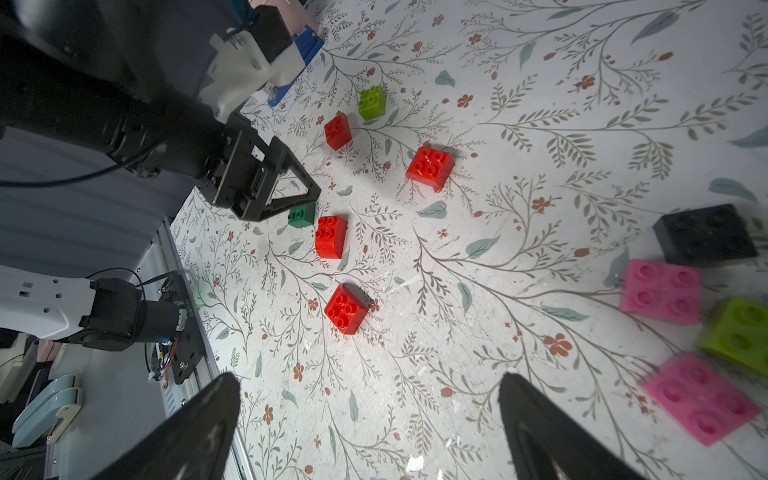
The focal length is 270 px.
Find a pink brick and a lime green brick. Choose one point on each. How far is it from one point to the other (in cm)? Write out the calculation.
Pink brick: pixel (662, 287), depth: about 16.6 cm
Lime green brick: pixel (372, 107), depth: about 36.0 cm
Gap in the image plane: about 26.1 cm
Depth gap = 36.0 - 16.6 = 19.4 cm
Distance = sqrt(gap in the image plane^2 + depth gap^2) = sqrt(26.1^2 + 19.4^2) = 32.5 cm
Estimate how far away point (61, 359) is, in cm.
67.8
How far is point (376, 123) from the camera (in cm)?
37.1
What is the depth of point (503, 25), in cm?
30.6
